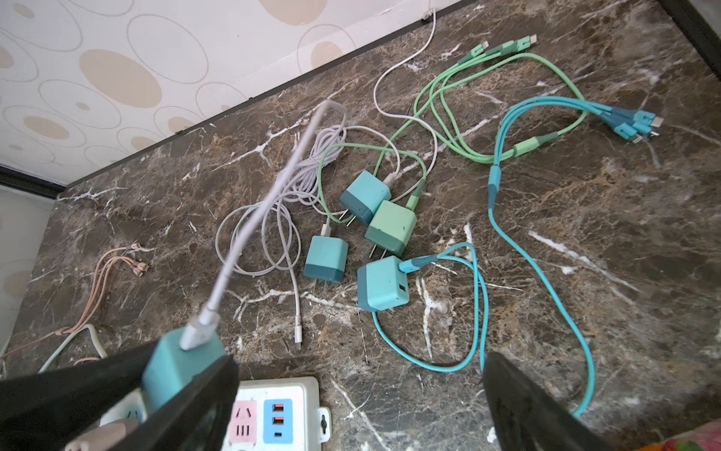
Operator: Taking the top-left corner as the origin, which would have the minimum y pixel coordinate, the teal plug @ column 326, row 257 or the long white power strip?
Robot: The teal plug
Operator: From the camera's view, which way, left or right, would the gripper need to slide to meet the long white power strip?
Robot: Left
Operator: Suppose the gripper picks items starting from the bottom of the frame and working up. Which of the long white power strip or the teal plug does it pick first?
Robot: The long white power strip
